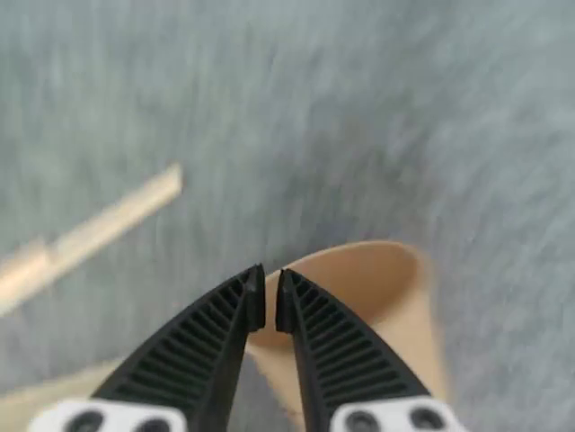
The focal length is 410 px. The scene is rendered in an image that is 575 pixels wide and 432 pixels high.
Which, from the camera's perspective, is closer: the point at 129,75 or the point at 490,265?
the point at 129,75

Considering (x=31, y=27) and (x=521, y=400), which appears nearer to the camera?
(x=31, y=27)

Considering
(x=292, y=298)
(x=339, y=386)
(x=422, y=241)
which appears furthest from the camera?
(x=422, y=241)

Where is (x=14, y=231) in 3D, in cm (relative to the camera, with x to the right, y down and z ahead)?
(-10.5, 0.8, 16.0)

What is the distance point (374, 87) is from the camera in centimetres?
18.3

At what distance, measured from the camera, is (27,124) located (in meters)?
0.160

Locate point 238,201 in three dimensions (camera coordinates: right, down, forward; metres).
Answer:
(-0.019, -0.004, 0.174)

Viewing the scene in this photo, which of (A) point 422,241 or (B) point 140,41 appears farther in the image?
(A) point 422,241

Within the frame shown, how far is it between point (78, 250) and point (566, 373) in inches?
9.46

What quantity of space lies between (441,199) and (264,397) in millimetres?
120

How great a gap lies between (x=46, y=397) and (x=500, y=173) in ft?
0.726

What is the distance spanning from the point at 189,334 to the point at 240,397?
3.78 inches

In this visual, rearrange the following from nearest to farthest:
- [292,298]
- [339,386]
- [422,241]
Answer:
[339,386] → [292,298] → [422,241]

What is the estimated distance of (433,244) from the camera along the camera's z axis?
191 millimetres

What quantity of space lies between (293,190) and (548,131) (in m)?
0.129

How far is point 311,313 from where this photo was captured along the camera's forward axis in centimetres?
10.9

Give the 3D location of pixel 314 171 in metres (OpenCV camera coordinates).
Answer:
(0.014, -0.017, 0.179)

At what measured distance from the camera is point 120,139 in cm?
16.6

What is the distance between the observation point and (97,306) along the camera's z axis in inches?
6.56

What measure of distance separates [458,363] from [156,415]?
17.1 cm

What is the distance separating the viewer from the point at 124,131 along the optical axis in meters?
0.166

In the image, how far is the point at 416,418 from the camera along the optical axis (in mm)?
75

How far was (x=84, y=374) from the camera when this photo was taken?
16.6cm
